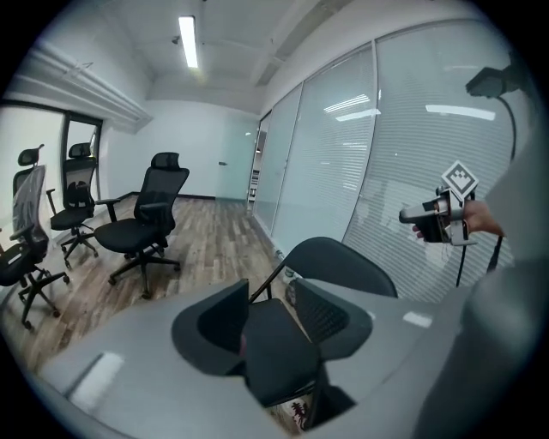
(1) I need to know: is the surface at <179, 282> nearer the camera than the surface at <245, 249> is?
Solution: Yes
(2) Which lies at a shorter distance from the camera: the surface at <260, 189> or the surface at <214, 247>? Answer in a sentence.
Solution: The surface at <214, 247> is nearer.
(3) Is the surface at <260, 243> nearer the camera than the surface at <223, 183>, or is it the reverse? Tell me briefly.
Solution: Going with the surface at <260, 243>.
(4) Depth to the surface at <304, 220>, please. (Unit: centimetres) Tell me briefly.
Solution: 123 cm or so.
